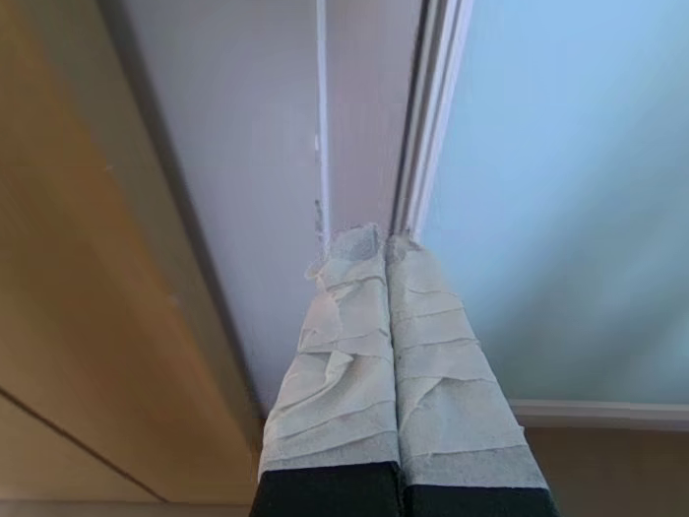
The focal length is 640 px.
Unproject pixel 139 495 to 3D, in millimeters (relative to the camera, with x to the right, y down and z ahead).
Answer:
(-275, 318, 831)

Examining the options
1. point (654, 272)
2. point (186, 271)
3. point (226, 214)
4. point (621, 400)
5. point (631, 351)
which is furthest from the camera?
point (621, 400)

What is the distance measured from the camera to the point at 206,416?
0.491 meters

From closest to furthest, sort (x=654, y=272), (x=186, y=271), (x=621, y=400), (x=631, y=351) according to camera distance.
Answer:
(x=186, y=271), (x=654, y=272), (x=631, y=351), (x=621, y=400)

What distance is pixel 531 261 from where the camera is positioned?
57.4cm

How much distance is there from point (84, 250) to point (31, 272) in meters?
0.037

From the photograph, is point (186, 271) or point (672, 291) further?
point (672, 291)

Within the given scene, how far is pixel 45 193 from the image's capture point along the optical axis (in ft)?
0.774

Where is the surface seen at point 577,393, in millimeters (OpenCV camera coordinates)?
(318, 186, 884)

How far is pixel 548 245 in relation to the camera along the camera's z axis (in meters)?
0.551

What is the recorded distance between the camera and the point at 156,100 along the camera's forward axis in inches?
13.36

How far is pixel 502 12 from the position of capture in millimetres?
348

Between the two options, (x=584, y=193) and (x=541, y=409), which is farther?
(x=541, y=409)

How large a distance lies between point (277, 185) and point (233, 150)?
4.5cm

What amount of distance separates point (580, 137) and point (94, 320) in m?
0.325

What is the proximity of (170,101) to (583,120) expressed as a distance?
258mm

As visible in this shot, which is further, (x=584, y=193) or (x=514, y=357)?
(x=514, y=357)

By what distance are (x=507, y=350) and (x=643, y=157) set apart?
1.166ft

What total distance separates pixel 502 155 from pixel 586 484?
2.185ft

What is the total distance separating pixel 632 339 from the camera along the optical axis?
72.2cm

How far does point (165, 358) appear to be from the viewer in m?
0.382

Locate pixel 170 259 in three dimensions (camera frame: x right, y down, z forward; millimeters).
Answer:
(-84, 1, 305)

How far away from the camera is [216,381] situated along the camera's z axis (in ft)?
1.401
